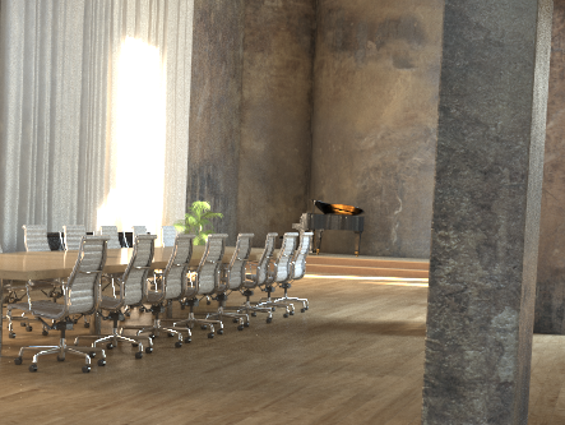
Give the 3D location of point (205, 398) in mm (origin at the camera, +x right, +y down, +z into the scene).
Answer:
(-505, 1229, 7314)

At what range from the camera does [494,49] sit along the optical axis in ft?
17.9

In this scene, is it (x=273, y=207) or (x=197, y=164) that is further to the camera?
(x=273, y=207)

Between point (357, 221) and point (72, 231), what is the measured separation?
14.3 metres

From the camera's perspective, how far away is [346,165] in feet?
90.5

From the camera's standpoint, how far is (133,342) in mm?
9191

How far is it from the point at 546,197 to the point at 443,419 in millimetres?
7798

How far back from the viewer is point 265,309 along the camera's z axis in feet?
42.6

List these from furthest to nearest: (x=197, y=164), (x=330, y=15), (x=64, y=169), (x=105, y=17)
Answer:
(x=330, y=15) > (x=197, y=164) > (x=105, y=17) > (x=64, y=169)

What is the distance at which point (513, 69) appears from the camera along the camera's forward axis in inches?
214

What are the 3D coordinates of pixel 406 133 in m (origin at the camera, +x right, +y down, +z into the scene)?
(2.92, -1.85, 26.92)

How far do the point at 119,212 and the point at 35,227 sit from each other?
9.61 metres

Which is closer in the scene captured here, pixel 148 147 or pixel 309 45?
pixel 148 147

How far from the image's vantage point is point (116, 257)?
1073 cm

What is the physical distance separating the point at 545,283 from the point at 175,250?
4.92 m

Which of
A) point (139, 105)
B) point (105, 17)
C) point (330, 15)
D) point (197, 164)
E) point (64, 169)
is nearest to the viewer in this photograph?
point (64, 169)

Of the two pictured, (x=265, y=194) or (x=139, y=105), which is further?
(x=265, y=194)

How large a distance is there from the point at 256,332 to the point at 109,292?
5.08 metres

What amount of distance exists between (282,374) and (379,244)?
18593mm

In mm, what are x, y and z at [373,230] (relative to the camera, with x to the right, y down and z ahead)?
(2171, 447, 27113)

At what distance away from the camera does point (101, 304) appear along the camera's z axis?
9.12 metres

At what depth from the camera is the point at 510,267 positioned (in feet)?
17.8

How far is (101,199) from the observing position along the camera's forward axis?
2025cm
